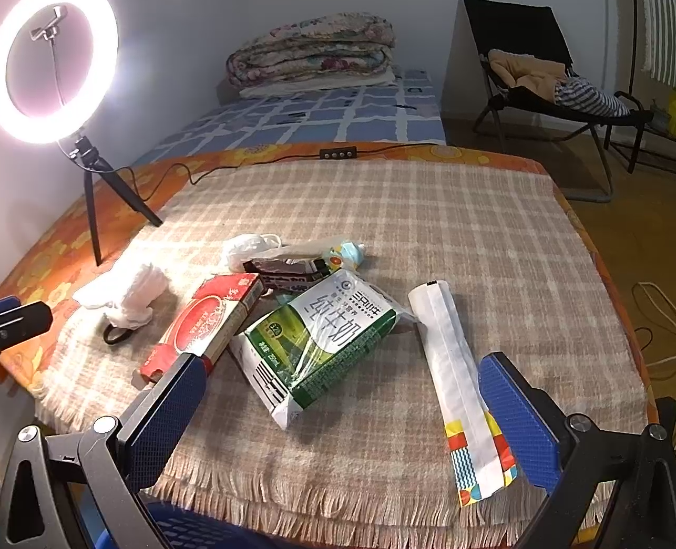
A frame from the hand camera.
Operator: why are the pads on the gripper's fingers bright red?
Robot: they're not red, they're blue
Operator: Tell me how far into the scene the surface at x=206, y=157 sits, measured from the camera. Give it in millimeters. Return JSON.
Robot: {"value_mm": 683}
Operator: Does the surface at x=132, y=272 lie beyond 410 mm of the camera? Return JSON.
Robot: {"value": false}
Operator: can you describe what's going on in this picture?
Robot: a gripper with two fingers is reaching over a table covered with a fringed checked cloth, where a milk pack, a red and white box, a long wrapper and some crumpled white bits are lying around. a lit ring light on a tripod stands at the left. behind the table there's a bed with a folded floral quilt and a dark folding chair with clothes on it.
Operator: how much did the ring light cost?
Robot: can't tell from the photo
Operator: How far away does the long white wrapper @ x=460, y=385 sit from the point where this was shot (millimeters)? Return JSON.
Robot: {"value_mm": 219}
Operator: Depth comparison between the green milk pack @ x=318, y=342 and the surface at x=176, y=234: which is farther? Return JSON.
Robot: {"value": "surface at x=176, y=234"}
